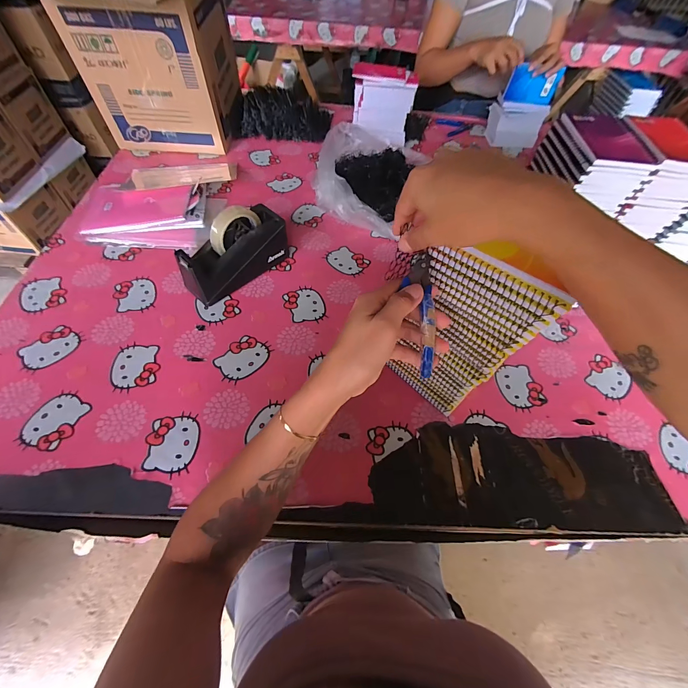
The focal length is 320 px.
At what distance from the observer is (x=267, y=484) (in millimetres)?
290

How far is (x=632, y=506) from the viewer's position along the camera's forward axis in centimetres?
45.2

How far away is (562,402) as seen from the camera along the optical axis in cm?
52.8

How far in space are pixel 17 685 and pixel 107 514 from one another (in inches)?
44.89

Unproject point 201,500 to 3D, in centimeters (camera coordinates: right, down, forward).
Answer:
(-13.5, 14.8, 30.0)

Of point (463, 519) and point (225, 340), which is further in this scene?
point (225, 340)

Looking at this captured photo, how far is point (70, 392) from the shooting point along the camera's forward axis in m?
0.494

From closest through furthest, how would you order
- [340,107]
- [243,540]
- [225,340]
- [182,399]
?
[243,540]
[182,399]
[225,340]
[340,107]

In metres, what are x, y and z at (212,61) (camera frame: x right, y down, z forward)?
(-0.317, -0.678, 0.766)

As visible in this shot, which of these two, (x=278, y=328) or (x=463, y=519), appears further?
(x=278, y=328)

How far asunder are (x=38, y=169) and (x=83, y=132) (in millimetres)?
529

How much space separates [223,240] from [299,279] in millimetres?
157

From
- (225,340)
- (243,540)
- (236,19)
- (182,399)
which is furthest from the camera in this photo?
(236,19)

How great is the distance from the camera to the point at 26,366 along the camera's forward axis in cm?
51.4

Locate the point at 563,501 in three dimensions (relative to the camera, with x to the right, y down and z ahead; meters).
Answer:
(0.309, 0.223, 0.446)

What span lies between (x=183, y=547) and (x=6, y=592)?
136.9cm

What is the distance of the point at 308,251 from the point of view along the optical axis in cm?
69.2

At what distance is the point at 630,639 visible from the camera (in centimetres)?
104.2

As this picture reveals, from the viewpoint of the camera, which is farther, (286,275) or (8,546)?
(8,546)

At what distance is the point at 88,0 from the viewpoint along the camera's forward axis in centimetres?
64.9

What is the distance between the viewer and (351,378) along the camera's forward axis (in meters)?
0.267

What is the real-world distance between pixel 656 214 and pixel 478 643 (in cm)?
58.9

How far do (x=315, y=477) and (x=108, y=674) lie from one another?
10.14 inches
